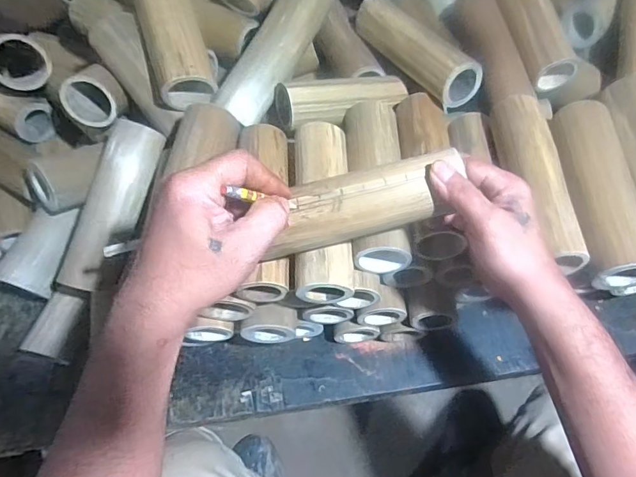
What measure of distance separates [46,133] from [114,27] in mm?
183

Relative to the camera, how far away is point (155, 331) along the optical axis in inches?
10.94

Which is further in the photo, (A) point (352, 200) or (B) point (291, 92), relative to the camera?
(B) point (291, 92)

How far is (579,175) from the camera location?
380mm

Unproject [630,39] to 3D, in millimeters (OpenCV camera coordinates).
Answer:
(327, -209, 431)

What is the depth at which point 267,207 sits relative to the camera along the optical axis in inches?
11.61

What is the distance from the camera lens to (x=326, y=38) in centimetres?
58.4

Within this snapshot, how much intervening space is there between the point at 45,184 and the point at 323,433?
0.724 m

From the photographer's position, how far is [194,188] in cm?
28.1

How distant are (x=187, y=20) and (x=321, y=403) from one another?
0.453 metres

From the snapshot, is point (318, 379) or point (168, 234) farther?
point (318, 379)

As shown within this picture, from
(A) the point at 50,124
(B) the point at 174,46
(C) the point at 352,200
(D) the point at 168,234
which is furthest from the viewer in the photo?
(A) the point at 50,124

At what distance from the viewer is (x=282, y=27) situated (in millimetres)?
494

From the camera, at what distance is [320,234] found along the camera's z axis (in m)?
0.359

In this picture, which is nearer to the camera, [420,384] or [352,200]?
[352,200]

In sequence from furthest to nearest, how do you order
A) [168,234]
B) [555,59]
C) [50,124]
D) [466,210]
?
[50,124], [555,59], [466,210], [168,234]

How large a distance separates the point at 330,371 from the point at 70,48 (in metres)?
0.613

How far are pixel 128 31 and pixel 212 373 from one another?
399mm

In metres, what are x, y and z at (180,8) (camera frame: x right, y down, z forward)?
(-0.144, -0.248, 0.523)

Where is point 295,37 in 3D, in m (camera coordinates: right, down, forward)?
(-0.021, -0.216, 0.499)

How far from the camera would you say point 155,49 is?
0.508m

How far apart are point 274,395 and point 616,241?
1.287 feet

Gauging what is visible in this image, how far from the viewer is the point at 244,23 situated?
0.559 m
